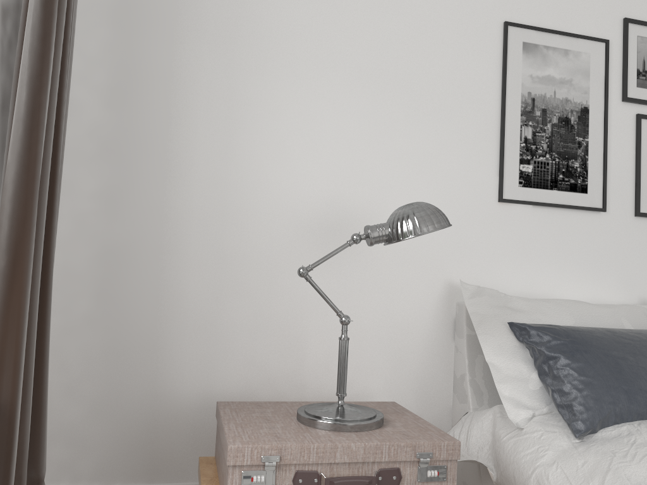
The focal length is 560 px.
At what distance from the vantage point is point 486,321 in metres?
2.12

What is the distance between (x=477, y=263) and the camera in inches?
94.7

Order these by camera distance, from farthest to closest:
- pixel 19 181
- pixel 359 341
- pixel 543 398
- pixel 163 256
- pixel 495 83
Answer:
pixel 495 83 > pixel 359 341 > pixel 163 256 > pixel 543 398 > pixel 19 181

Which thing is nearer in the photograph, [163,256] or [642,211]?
[163,256]

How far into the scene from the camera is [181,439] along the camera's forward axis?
81.7 inches

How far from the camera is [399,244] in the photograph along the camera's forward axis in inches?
91.5

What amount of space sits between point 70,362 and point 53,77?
3.36 ft

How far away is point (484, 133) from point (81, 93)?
164cm

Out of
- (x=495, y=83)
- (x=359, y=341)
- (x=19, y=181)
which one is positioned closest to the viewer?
(x=19, y=181)

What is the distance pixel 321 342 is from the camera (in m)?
2.22

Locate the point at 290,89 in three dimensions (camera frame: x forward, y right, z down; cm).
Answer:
(225, -13, -61)

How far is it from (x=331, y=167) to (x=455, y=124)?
595mm

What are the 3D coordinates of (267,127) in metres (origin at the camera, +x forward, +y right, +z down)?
(2.22, -0.22, -0.45)

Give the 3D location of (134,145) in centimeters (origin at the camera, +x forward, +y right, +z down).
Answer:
(209, -71, -36)

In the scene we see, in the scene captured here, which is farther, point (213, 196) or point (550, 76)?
point (550, 76)

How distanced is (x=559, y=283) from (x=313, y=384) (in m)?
1.19

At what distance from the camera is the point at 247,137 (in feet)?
7.20

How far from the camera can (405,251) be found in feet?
7.63

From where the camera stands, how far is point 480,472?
82.3 inches

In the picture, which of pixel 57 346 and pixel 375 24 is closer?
pixel 57 346

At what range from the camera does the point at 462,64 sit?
2.44 m

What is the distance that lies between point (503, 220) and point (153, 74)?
5.13 feet

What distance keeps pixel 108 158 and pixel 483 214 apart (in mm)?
1541
